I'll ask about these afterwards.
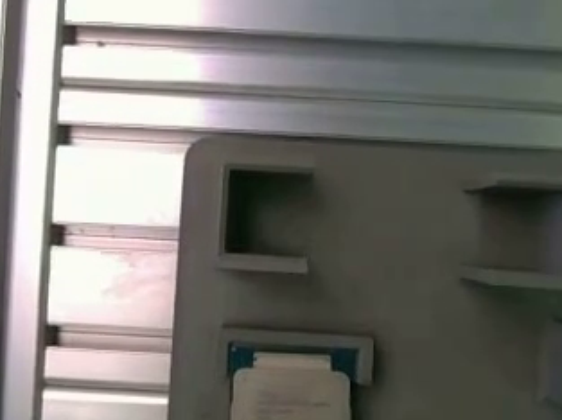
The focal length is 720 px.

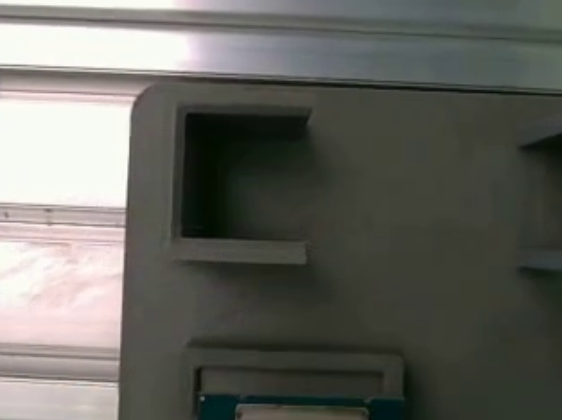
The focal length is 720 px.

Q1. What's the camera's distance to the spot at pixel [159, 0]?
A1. Roughly 20.5 cm

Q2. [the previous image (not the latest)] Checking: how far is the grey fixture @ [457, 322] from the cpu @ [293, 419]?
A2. Roughly 7.3 cm

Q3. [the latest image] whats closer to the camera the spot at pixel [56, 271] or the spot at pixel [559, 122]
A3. The spot at pixel [559, 122]

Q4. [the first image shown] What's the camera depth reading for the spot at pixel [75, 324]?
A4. Roughly 27.9 cm

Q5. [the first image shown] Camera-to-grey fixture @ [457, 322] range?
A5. Roughly 27.6 cm

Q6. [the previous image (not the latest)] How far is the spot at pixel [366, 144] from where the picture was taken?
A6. Roughly 28.3 cm

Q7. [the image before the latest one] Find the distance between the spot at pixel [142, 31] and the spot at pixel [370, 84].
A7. Roughly 9.3 cm

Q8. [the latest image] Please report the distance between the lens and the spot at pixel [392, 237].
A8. Roughly 19.8 cm

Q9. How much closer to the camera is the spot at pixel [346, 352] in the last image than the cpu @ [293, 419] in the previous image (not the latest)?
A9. 6.4 cm

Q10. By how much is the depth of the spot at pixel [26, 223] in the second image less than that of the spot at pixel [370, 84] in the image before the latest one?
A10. 8.0 cm

